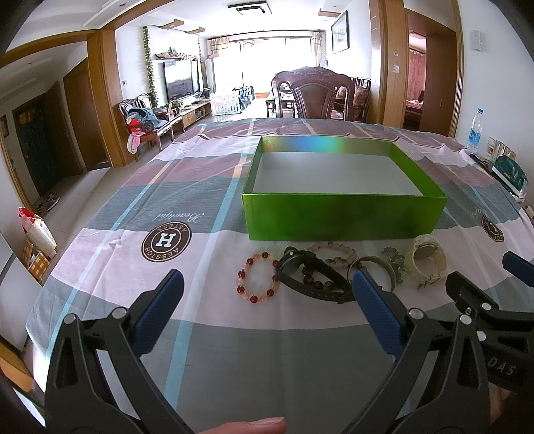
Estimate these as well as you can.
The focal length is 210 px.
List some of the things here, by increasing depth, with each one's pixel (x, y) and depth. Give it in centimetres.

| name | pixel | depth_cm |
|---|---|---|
| beige wristwatch | [423, 246] | 19.7 |
| red beaded bracelet | [270, 292] | 20.3 |
| black wristwatch | [293, 258] | 21.0 |
| dark bangle bracelet | [379, 261] | 21.8 |
| green box | [299, 216] | 23.2 |
| brown wooden chair | [314, 90] | 92.8 |
| brown wooden chair | [359, 107] | 222.6 |
| brown wooden chair | [126, 105] | 224.2 |
| flat screen television | [181, 77] | 366.1 |

